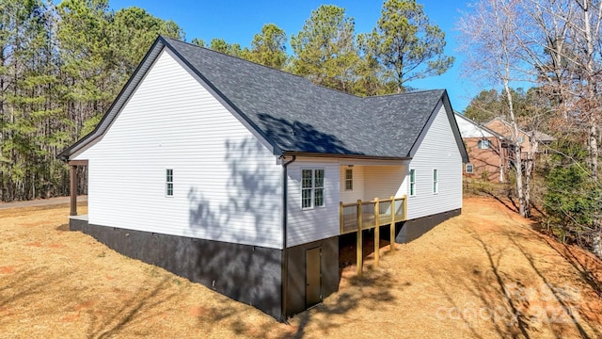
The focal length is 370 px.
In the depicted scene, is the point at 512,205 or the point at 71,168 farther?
the point at 512,205

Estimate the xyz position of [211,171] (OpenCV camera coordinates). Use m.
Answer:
(-2.99, 0.08, 12.37)

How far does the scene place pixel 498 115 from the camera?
83.6ft

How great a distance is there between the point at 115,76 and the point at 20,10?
8317 mm

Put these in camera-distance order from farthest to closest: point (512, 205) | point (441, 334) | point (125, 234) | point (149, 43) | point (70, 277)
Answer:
point (149, 43), point (512, 205), point (125, 234), point (70, 277), point (441, 334)

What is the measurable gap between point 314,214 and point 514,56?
64.1ft

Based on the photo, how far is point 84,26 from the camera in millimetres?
31984

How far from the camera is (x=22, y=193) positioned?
108 feet

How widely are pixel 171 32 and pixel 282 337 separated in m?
43.0

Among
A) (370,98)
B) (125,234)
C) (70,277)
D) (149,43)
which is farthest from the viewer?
(149,43)

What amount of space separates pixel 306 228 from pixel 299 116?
4.50 meters

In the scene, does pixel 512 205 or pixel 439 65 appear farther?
pixel 439 65

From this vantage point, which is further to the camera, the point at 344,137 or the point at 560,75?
the point at 560,75

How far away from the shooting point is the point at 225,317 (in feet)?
35.8

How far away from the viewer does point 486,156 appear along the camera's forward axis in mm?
41656

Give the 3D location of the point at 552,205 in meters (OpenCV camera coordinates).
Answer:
(13.98, 2.01, 20.62)

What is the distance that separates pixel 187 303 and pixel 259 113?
6.48 m

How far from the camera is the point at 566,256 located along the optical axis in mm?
17766

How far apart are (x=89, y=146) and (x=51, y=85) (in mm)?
21640

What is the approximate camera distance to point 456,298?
1310 cm

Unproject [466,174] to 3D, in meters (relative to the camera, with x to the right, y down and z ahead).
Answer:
(18.13, 0.57, 40.78)

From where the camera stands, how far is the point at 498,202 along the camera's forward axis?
28156 millimetres

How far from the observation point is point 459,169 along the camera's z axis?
23.0 metres
